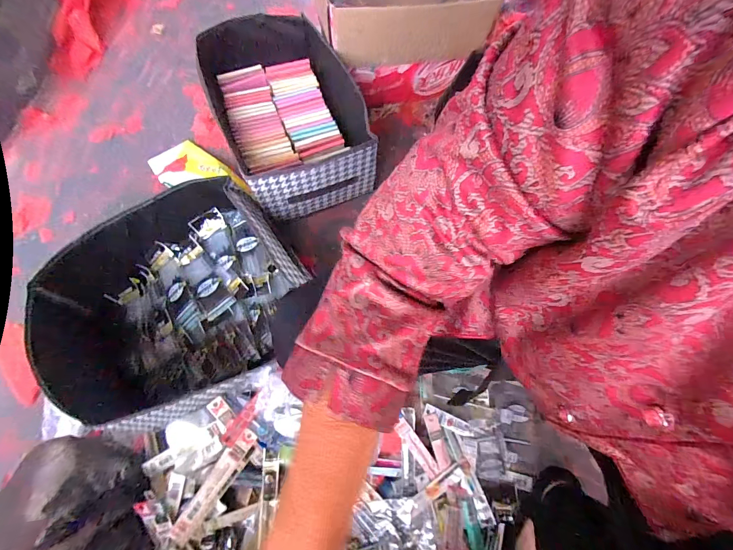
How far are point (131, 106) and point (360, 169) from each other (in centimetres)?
74.8

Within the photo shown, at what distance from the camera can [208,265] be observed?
28.01 inches

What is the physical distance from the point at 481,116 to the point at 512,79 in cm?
1.8

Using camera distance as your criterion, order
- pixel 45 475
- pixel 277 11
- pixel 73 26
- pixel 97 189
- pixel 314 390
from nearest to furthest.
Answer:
pixel 314 390 < pixel 45 475 < pixel 97 189 < pixel 73 26 < pixel 277 11

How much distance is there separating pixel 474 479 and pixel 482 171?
2.044 ft

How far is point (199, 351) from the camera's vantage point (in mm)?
679

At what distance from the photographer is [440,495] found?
59.2cm

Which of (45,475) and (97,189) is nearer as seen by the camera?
(45,475)

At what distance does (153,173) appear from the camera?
87.7 centimetres

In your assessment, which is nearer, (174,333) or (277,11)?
(174,333)

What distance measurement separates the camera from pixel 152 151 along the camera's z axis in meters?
0.898

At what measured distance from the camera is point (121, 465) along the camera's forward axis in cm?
60.1

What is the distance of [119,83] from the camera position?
991 mm

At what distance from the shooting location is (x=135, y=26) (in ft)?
3.323

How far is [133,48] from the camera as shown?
101.5 centimetres

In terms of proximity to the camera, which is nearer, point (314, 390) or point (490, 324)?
point (314, 390)

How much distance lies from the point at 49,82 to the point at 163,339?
86.5 centimetres

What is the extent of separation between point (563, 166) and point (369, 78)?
0.861 metres

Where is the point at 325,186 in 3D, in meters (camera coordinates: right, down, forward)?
(-0.088, -0.189, 0.724)

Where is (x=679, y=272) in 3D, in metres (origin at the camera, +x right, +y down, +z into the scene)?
(0.117, -0.001, 0.128)

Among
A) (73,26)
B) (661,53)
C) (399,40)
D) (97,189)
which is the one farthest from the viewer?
(73,26)

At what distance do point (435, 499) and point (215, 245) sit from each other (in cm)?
64.6

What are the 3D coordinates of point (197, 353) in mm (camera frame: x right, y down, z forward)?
(-337, 156, 679)
